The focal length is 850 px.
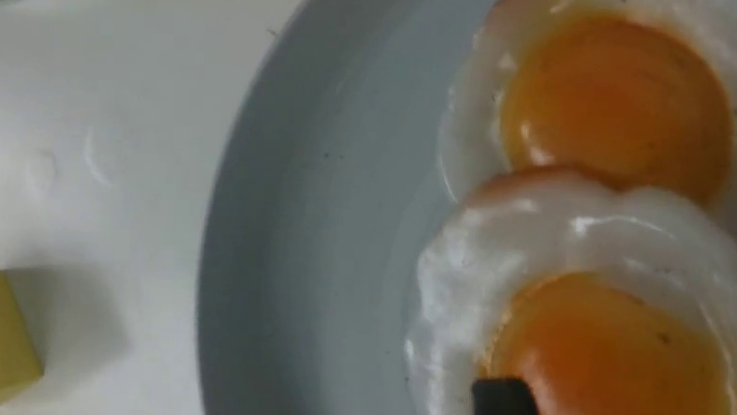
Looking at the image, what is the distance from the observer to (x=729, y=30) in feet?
0.448

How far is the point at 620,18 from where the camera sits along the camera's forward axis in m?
0.146

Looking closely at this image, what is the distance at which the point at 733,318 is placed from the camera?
0.435 ft

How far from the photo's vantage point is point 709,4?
138 millimetres

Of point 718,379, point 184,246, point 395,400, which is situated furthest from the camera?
point 184,246

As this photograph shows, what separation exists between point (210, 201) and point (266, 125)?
0.070 feet

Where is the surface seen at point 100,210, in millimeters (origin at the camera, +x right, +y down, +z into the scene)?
(-73, 1, 232)

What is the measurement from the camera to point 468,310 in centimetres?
15.4

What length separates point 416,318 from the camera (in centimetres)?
16.3

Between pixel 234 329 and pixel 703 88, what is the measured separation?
111 mm

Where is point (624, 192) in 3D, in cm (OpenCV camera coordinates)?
(4.2, -0.2, 14.2)

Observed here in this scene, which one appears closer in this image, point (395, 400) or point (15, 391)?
point (395, 400)

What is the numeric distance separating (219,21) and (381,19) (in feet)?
0.171

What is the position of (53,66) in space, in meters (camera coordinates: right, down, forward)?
(-0.088, -0.039, 0.238)

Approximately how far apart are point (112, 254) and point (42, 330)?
39mm

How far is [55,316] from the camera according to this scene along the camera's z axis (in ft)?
0.801

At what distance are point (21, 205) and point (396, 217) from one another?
0.422 feet

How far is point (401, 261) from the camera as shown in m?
0.179

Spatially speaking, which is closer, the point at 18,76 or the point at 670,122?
the point at 670,122

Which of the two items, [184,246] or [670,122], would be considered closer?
[670,122]

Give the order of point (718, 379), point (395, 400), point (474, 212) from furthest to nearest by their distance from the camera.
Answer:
1. point (395, 400)
2. point (474, 212)
3. point (718, 379)

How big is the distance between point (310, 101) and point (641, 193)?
7.4cm

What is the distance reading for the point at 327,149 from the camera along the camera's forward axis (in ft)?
0.606
